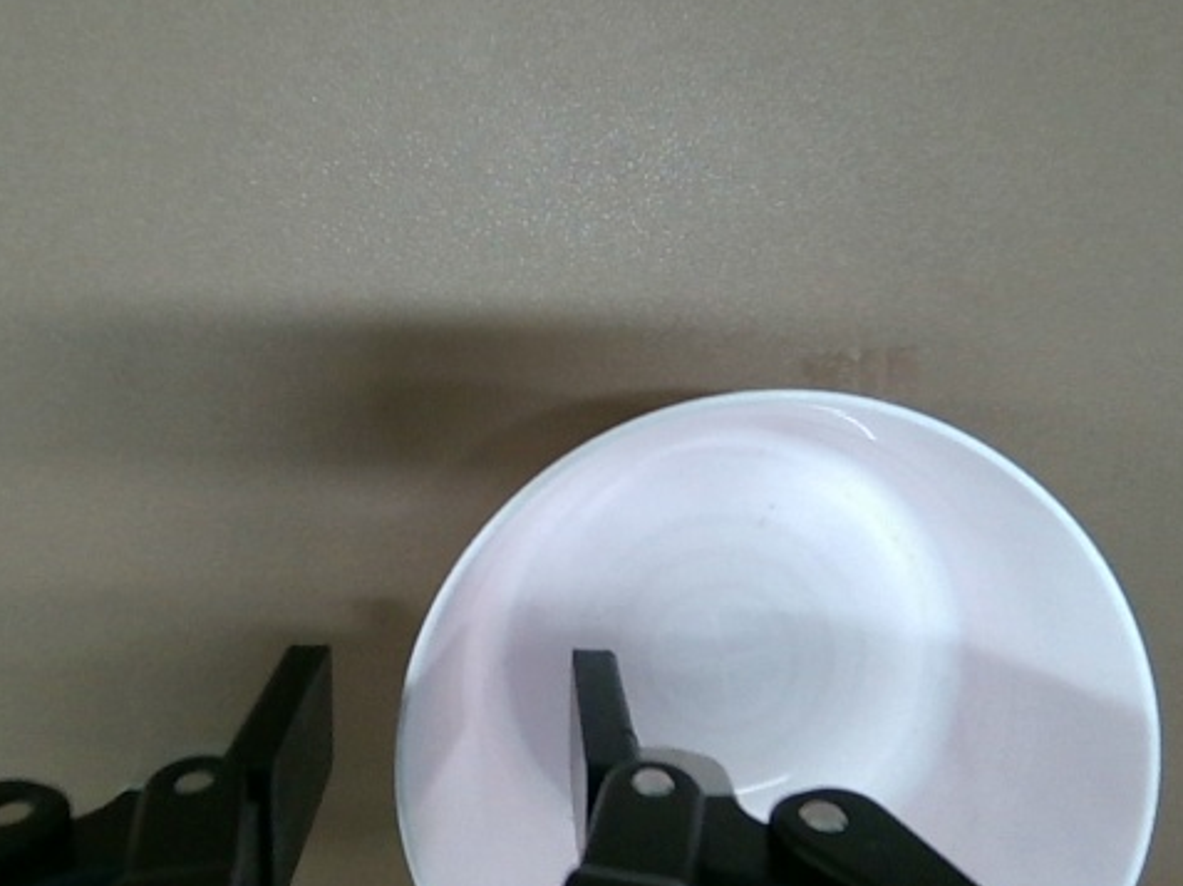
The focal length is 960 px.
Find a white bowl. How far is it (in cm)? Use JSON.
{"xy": [834, 594], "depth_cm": 18.7}
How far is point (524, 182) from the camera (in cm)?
18.4
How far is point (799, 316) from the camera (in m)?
0.186
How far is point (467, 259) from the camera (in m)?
0.185
